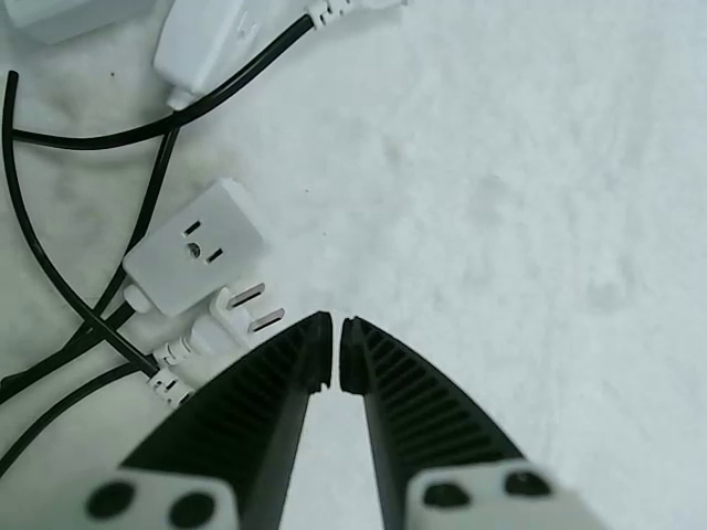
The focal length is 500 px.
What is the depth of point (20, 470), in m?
0.196
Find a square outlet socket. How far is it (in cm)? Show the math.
Position in the image: (193, 260)
Endpoints: (145, 293), (256, 209)
Size in pixels = sqrt((256 - 145)**2 + (293 - 209)**2) = 139 px
Actual size ~ 4.9 cm
Depth = focal length * actual size / size in pixels = 500 * 4.9 / 139 = 17.6 cm
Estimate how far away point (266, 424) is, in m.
0.092
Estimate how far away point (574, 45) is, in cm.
19.2
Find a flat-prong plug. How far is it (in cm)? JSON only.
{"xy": [227, 318], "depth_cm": 18.0}
